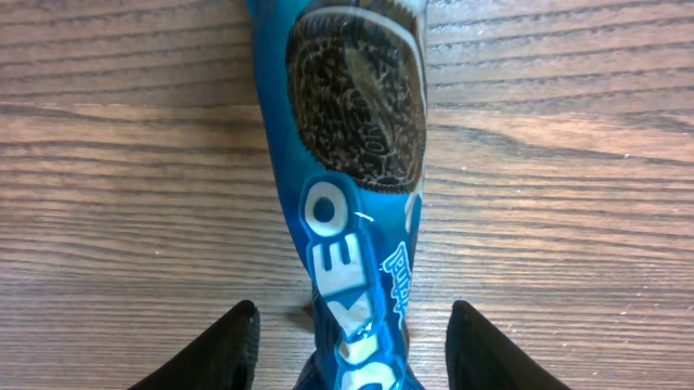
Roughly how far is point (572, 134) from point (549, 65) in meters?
0.026

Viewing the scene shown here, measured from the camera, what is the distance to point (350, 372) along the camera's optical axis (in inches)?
4.08

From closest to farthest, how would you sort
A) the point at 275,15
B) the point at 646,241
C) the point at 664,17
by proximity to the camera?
the point at 275,15 → the point at 664,17 → the point at 646,241

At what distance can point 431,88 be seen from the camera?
11.7 centimetres

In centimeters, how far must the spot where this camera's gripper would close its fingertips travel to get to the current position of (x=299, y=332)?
7.4

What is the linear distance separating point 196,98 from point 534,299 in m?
0.157

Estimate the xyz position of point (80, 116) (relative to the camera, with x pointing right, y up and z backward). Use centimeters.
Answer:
(-9.4, 2.8, -12.2)

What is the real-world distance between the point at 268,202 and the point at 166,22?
68mm

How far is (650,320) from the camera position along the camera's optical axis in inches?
6.10

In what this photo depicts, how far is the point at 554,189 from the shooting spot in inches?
5.14

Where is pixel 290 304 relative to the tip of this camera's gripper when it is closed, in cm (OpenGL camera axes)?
(-2.4, -1.4, -5.9)

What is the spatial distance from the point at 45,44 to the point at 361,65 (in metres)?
0.111

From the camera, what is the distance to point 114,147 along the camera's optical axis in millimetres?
127

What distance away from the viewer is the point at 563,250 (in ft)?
0.463

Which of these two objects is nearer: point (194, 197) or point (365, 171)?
point (365, 171)

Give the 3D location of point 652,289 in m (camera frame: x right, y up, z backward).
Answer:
(0.130, -0.040, -0.148)

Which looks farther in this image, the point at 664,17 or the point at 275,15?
the point at 664,17

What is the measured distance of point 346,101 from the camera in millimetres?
76

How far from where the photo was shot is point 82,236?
142 millimetres

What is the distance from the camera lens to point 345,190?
0.279 feet

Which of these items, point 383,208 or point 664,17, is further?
point 664,17

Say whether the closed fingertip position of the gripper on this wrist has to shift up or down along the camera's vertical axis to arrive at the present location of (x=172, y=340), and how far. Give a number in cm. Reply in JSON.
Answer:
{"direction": "down", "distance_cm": 3.4}

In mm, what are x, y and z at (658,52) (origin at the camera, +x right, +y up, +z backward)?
(99, 46, -111)

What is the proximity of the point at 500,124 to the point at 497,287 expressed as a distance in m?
0.071

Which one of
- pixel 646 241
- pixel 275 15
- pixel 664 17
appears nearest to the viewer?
pixel 275 15

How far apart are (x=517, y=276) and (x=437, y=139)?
0.232 feet

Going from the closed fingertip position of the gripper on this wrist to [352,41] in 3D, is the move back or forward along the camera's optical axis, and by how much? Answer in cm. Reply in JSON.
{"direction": "back", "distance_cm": 2.3}
